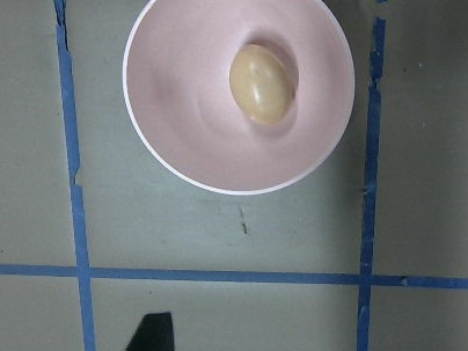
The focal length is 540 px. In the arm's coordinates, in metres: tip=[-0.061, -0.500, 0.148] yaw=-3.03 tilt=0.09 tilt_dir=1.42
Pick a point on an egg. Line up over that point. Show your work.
Egg: pixel (261, 87)
Where the gripper would land: (319, 159)
Offset right in the picture ~ -0.036 m
Offset up in the picture ~ 0.051 m
Picture right, in the arm's axes = (cos(yaw), sin(yaw)) = (cos(-3.03), sin(-3.03)) = (-0.994, -0.111)
Picture up, in the arm's axes = (-sin(yaw), cos(yaw)) = (0.111, -0.994)
Move = offset right * picture right + offset up * picture up = -0.036 * (-0.994, -0.111) + 0.051 * (0.111, -0.994) = (0.041, -0.047) m
New position = tip + move = (-0.061, -0.500) + (0.041, -0.047) = (-0.020, -0.547) m
Length of the move = sqrt(0.041**2 + (-0.047)**2) = 0.062 m
Lined up before the move (within 0.02 m)? 0.062 >= 0.02, so no
